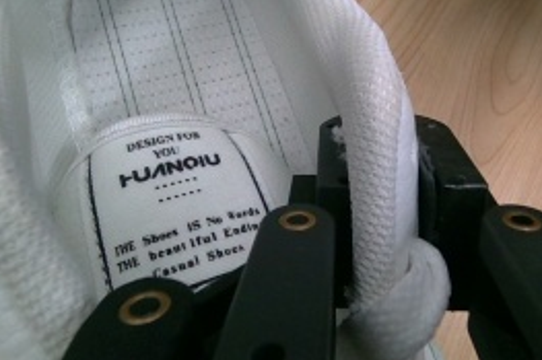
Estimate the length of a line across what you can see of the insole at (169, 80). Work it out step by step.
Real span ≈ 5.8 cm
Opposite edges: (89, 110), (263, 46)
Apparent span = √((263 - 89)² + (110 - 46)²) = 185 px
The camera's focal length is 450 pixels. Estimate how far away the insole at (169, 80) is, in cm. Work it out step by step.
Depth = focal length · real span / apparent span = 450 · 5.8 / 185 = 14.1 cm
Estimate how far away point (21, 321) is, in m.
0.068
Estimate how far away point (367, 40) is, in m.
0.085
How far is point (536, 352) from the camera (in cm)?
5.4
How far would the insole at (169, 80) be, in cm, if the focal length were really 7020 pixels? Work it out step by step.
Depth = focal length · real span / apparent span = 7020 · 5.8 / 185 = 220.1 cm
